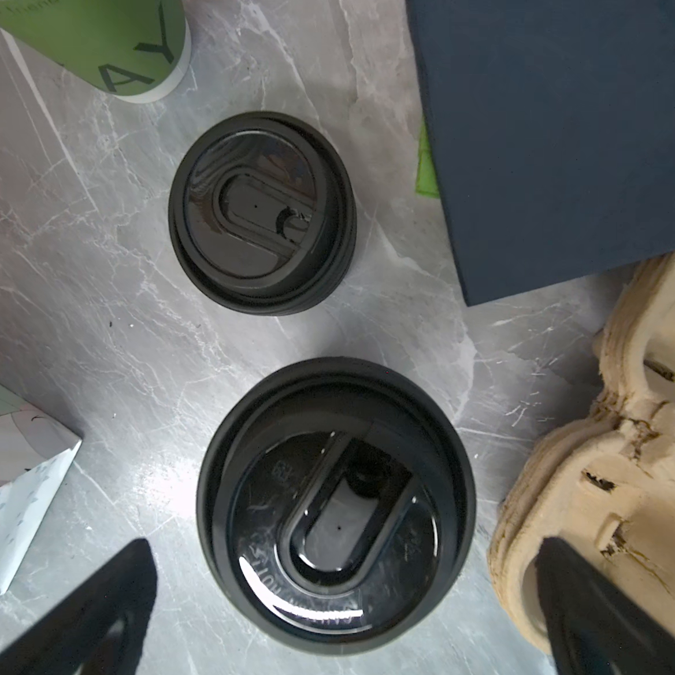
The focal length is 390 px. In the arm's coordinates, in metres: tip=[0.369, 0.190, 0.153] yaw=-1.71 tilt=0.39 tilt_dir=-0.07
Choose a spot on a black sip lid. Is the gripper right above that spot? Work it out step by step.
Black sip lid: pixel (334, 504)
Where the gripper would land: (342, 522)
Gap right in the picture ≈ -0.002 m
Gap up in the picture ≈ 0.005 m
Picture right, in the arm's axes = (cos(yaw), sin(yaw)) = (cos(-1.71), sin(-1.71)) = (-0.139, -0.990)
Picture up, in the arm's axes = (-sin(yaw), cos(yaw)) = (0.990, -0.139)
Move = gap right × picture right + gap up × picture up = -0.002 × (-0.139, -0.990) + 0.005 × (0.990, -0.139) = (0.005, 0.001) m
Goal = tip + move = (0.369, 0.190) + (0.005, 0.001) = (0.374, 0.191) m
Length of the move = √(0.005² + 0.001²) = 0.005 m
Lined up (within 0.02 m)? 0.005 < 0.02, so yes
